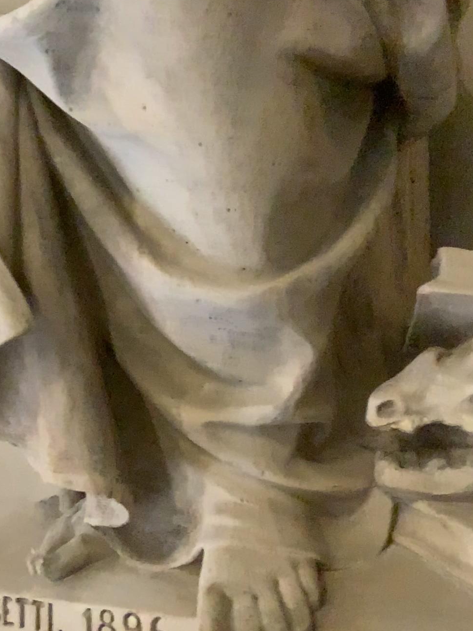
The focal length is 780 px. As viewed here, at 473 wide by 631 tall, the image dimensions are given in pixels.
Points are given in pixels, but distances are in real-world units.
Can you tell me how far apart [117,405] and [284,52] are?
700 millimetres

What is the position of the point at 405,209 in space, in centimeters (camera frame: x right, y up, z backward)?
(37, 23, -170)

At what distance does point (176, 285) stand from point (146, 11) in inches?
15.2

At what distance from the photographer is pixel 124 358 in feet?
4.56

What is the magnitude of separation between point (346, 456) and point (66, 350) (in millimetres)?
544

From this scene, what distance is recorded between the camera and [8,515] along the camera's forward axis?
1689 millimetres

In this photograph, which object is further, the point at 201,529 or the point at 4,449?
the point at 4,449

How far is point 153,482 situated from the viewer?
1.44 meters

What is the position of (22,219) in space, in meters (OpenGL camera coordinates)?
(-0.35, 0.16, -1.27)

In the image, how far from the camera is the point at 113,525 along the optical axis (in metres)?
1.35

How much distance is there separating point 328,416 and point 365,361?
0.17 metres

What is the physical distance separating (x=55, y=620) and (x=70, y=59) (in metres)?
0.95

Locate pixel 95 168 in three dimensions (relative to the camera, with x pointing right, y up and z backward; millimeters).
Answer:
(-234, 243, -1297)

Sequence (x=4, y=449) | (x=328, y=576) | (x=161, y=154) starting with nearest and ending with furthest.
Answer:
(x=161, y=154)
(x=328, y=576)
(x=4, y=449)

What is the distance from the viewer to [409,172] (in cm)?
172

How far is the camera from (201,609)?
1.16 metres

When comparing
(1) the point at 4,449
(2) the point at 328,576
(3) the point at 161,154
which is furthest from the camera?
(1) the point at 4,449

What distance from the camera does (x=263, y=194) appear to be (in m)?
1.14

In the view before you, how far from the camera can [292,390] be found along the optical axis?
4.15 feet

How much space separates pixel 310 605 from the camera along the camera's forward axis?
1.17 m

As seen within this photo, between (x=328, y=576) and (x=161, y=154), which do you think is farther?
(x=328, y=576)

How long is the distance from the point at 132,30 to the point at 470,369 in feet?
2.34
